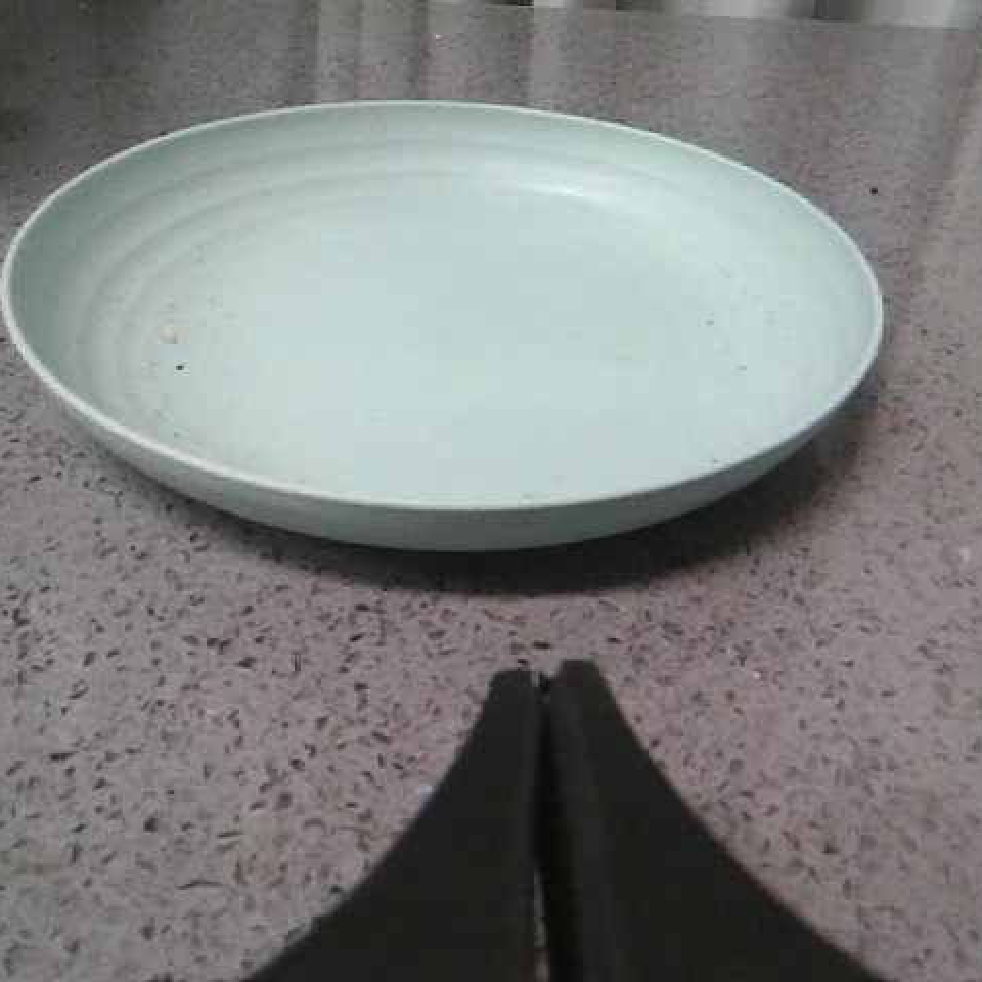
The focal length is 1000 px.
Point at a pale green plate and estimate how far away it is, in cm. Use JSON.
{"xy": [440, 318], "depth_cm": 26.3}
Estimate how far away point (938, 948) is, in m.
0.143
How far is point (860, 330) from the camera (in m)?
0.235
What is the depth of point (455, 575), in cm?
19.3
